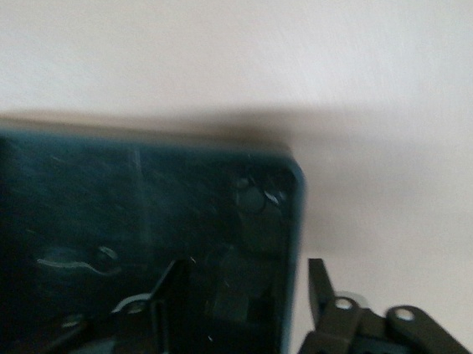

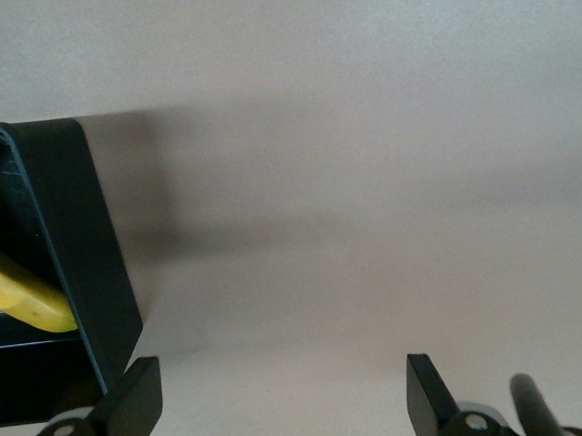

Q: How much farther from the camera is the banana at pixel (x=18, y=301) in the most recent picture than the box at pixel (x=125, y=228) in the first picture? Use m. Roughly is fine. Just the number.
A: 0.12
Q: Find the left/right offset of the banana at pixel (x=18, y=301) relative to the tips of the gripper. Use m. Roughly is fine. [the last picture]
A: left by 0.25
